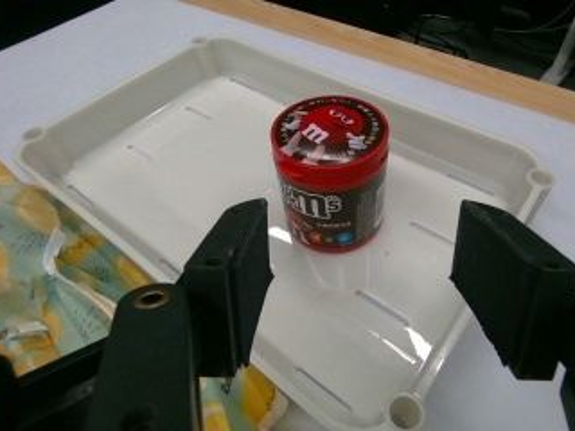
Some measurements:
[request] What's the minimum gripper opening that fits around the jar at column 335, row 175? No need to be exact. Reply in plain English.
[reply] Close to 6 cm.
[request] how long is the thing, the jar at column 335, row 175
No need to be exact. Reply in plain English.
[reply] About 9 cm, I think.
